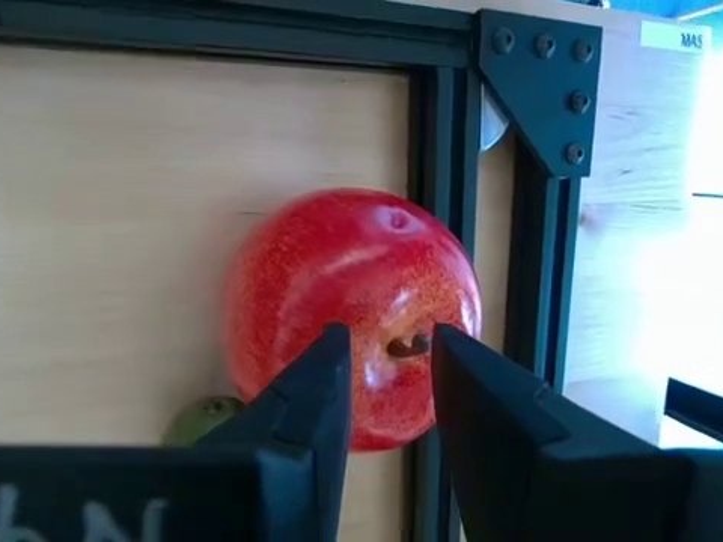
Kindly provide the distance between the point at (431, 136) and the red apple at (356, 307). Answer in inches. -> Roughly 3.4 in in a straight line.
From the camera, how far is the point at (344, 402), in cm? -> Estimated at 8.6 cm.
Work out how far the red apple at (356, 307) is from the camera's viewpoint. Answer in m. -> The depth is 0.126 m.
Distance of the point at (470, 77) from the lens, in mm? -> I'd say 178 mm.
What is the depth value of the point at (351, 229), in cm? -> Around 13.1 cm.
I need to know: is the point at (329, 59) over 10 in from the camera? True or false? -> false
